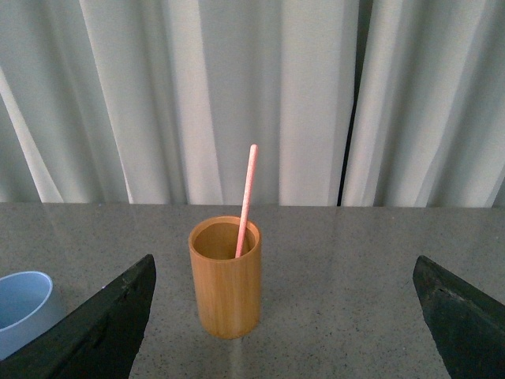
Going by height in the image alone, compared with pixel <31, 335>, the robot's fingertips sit higher.
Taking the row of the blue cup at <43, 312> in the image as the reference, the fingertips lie above it.
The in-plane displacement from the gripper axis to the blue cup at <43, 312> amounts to 21.3cm to the left and 18.2cm down.
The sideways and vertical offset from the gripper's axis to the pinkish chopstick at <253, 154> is 0.8cm to the left and 7.3cm down.
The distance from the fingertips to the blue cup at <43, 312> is 30.7cm.
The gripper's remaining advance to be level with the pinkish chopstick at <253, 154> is 26.0cm.
